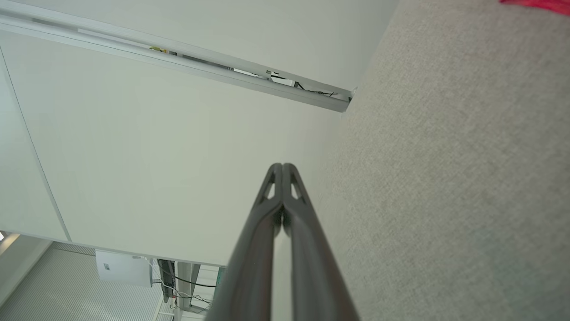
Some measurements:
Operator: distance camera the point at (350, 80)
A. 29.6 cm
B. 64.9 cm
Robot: B.
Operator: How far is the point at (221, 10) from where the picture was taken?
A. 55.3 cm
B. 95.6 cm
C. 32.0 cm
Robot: A.
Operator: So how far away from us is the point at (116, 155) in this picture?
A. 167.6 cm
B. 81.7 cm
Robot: B.
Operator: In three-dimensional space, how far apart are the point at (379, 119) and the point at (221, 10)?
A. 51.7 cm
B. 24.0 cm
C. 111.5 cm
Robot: A.
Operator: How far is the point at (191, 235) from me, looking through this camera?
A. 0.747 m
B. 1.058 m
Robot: B.
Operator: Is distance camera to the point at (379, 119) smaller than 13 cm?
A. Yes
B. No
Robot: B.
